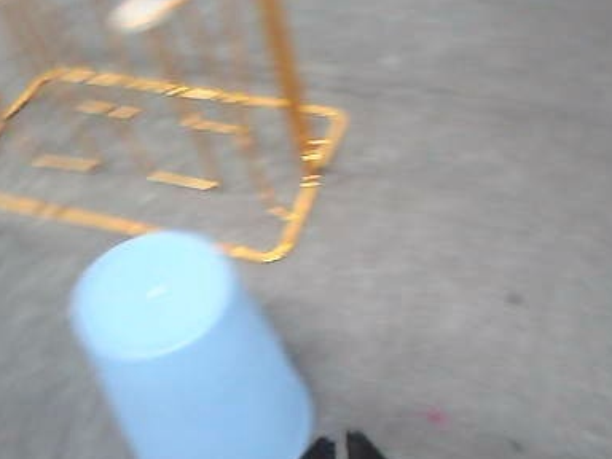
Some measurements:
i need the depth for the spot at pixel 251,187
Round it. Write numbers in words. Answer: Forty-four centimetres
depth from camera for the spot at pixel 517,66
Round it. Write numbers in words. Answer: Forty-eight centimetres
what is distance of the spot at pixel 94,380 to the camera
Round it. Write numbers in words. Answer: Thirty-six centimetres
